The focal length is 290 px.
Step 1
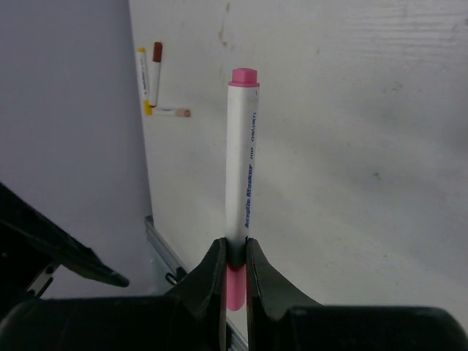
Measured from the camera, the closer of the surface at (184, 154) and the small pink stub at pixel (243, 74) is the small pink stub at pixel (243, 74).
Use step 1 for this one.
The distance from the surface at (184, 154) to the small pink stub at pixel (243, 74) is 416 millimeters.
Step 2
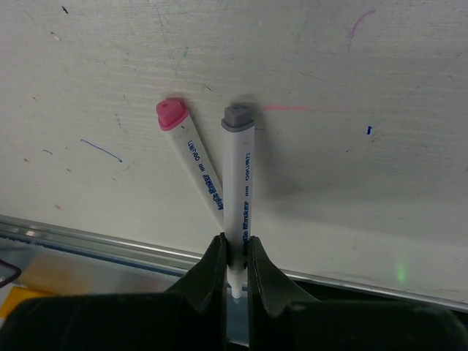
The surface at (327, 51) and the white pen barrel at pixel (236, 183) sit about 58 millimeters from each other.
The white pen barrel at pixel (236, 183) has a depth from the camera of 117 millimeters.
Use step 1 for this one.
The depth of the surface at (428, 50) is 177 millimeters.
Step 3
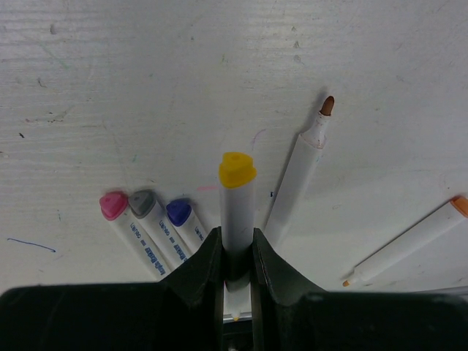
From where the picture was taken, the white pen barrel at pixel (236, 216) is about 101 millimeters away.
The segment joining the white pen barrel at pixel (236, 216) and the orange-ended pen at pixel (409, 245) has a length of 159 millimeters.
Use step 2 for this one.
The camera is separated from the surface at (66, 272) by 475 millimeters.
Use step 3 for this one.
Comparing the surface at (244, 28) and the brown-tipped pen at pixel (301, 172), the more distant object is the brown-tipped pen at pixel (301, 172).
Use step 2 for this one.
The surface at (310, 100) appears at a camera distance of 102 millimeters.
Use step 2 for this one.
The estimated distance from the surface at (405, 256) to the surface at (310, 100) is 134 millimeters.
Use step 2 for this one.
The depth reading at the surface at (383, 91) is 93 millimeters.
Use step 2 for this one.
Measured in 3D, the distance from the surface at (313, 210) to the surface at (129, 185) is 118 millimeters.
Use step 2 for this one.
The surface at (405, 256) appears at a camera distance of 178 millimeters.
